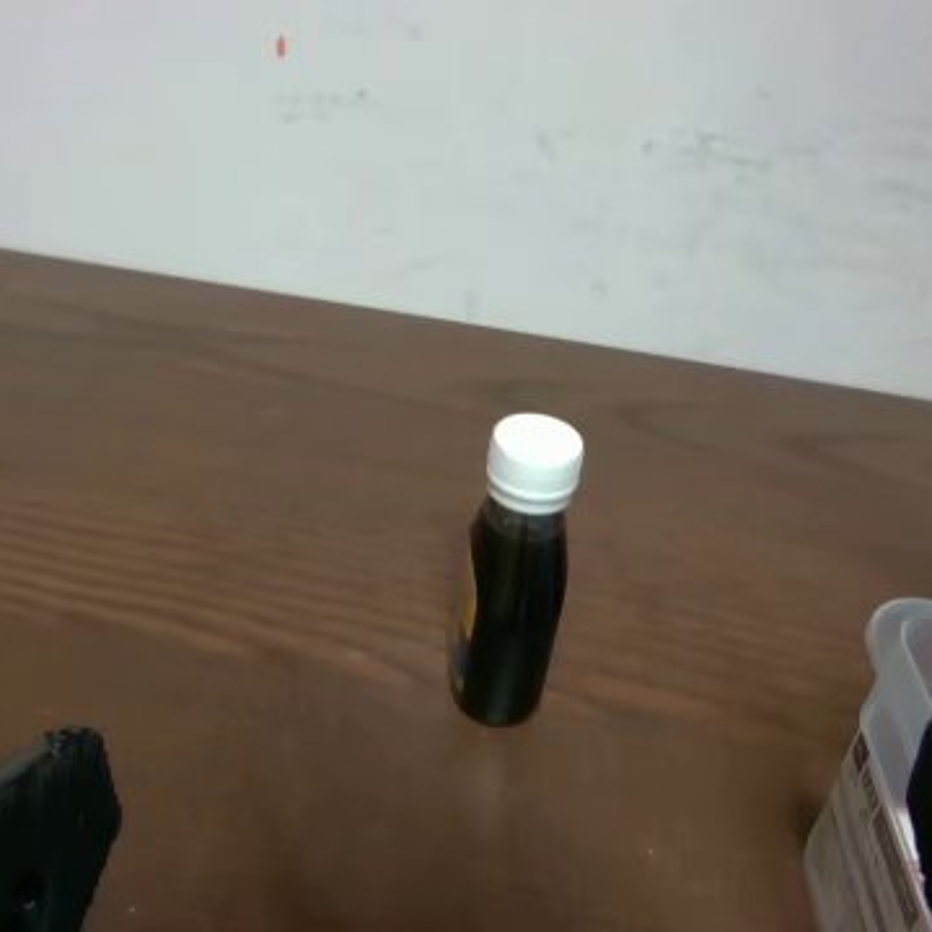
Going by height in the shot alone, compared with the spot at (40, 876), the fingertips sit higher.
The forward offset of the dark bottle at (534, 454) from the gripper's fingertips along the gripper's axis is 16.4 cm.
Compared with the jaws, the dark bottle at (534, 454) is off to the right.
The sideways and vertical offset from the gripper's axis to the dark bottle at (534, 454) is 1.3 cm right and 3.8 cm down.
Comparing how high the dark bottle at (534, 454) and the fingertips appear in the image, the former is higher.
